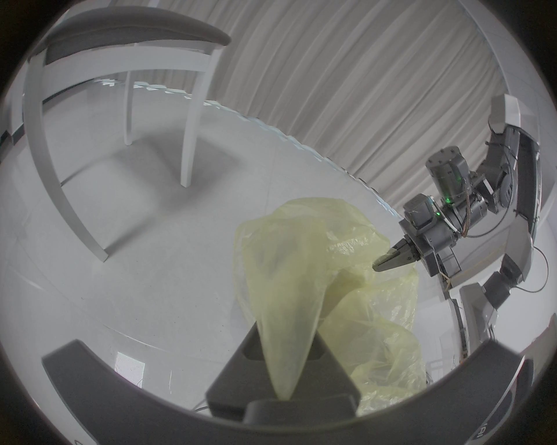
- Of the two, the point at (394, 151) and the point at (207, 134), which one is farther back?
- The point at (394, 151).
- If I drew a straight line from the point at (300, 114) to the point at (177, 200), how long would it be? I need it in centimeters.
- 118.5 cm.
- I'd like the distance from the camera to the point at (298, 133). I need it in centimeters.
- 122.8 cm.
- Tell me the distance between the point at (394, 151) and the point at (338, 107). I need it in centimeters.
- 75.1 cm.
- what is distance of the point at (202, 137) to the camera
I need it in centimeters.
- 66.5 cm.
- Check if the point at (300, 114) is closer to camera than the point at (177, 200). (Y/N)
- N.
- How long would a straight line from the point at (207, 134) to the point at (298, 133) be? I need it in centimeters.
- 83.9 cm.
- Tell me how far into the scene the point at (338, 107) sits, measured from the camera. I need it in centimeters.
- 101.9 cm.
